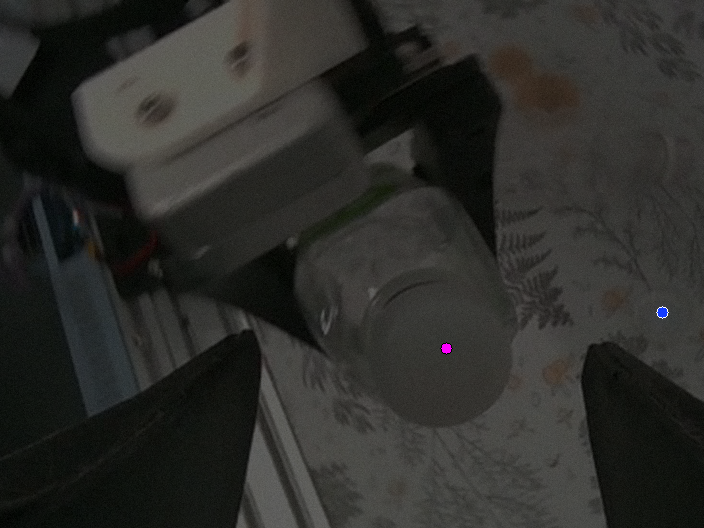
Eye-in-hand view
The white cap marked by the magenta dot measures 34 mm across.
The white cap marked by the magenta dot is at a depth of 172 mm.
